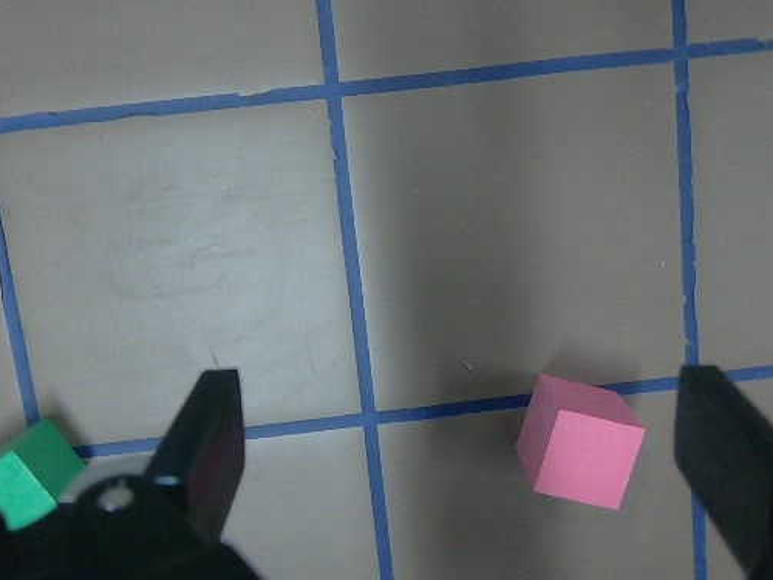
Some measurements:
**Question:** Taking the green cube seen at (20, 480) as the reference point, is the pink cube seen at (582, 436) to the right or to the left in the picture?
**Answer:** Right.

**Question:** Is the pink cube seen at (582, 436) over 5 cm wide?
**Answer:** Yes.

